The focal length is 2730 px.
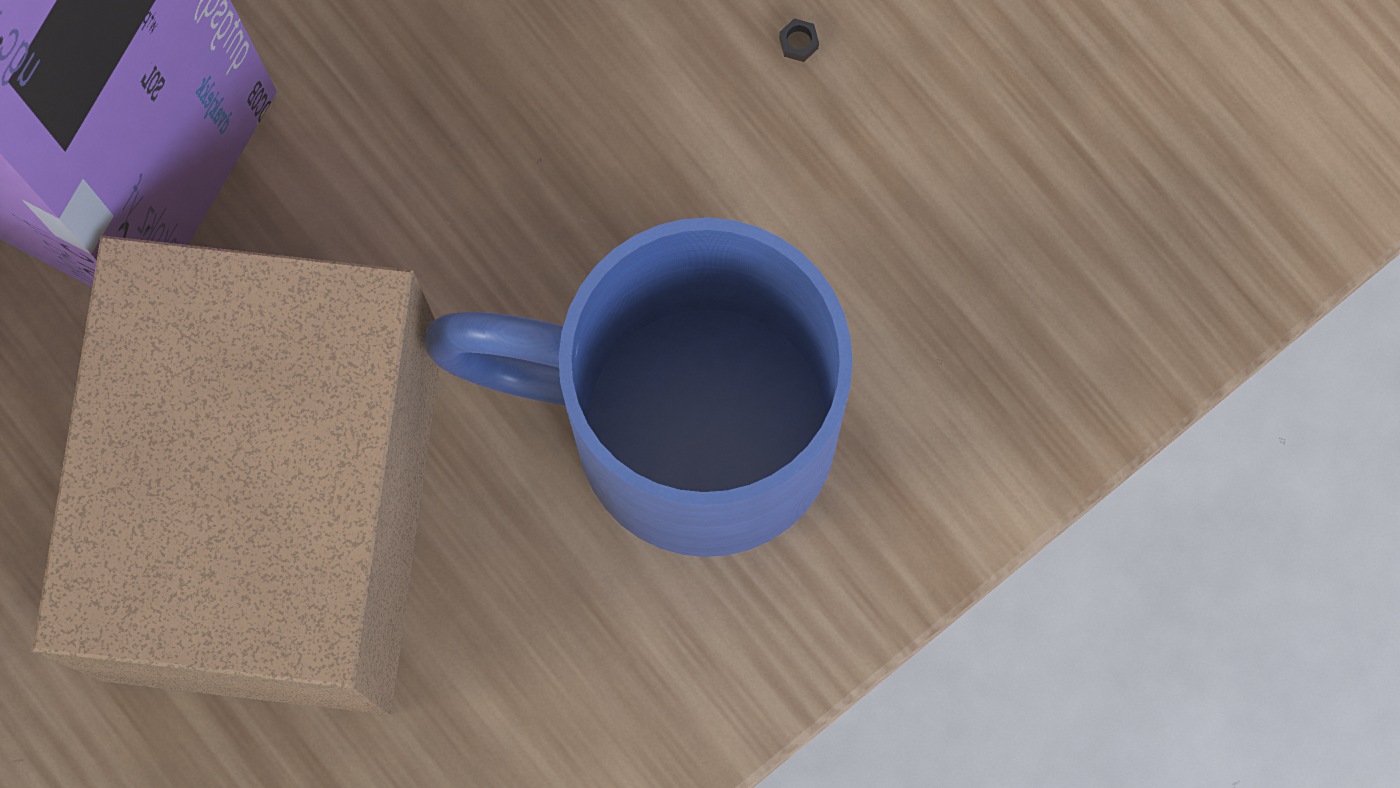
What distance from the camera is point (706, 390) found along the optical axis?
2.351 feet

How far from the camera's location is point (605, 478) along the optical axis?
2.140 ft

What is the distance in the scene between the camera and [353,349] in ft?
2.121

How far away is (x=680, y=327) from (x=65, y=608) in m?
0.179

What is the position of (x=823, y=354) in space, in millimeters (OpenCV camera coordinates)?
(31, -10, 681)

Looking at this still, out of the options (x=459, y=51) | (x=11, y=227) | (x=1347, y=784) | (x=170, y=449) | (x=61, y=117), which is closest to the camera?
(x=61, y=117)

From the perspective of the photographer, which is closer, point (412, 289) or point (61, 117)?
point (61, 117)

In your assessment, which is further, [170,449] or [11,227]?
[11,227]

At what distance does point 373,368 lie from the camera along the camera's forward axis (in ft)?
2.118

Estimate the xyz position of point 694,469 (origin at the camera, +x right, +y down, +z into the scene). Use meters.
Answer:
(-0.001, 0.020, 0.712)

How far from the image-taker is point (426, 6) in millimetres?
742

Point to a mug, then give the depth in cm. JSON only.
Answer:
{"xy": [683, 380], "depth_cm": 71.7}

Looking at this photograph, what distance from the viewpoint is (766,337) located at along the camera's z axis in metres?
0.719

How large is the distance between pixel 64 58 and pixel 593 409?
186mm

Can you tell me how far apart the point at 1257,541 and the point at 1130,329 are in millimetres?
699

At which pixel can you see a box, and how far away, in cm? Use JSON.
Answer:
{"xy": [241, 476], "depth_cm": 64.1}

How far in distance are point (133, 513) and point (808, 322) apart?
0.170 meters

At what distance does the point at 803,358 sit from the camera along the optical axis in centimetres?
71.8

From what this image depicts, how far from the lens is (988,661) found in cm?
138.3
